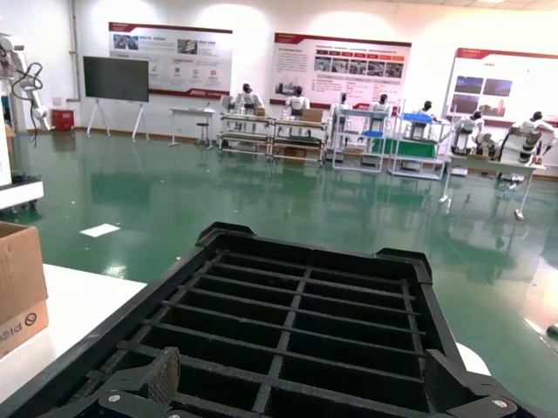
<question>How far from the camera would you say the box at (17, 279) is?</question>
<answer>Estimated at 46.3 centimetres.</answer>
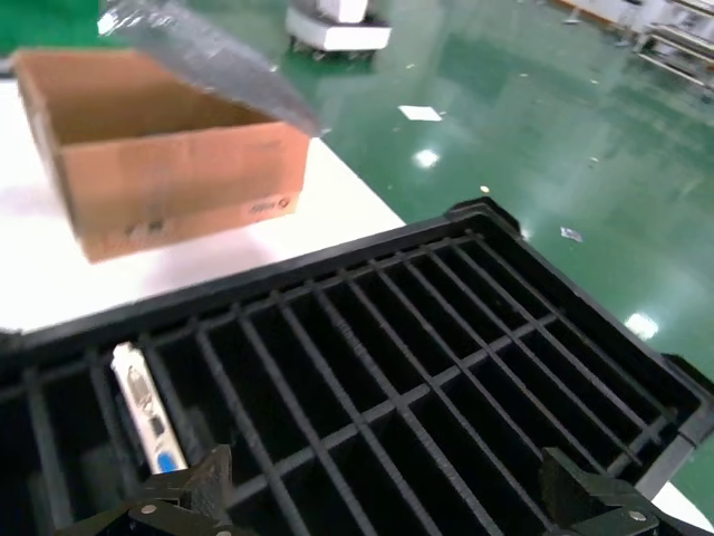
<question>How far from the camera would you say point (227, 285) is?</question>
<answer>Estimated at 37.9 centimetres.</answer>
